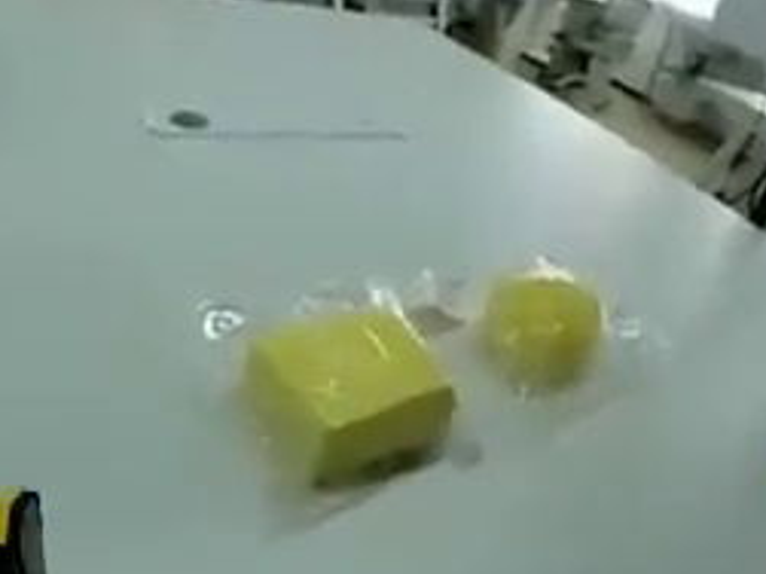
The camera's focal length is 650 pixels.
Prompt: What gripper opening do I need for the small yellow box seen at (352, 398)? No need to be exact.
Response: 93 mm.

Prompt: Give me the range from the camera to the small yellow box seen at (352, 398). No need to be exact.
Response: 286 mm.

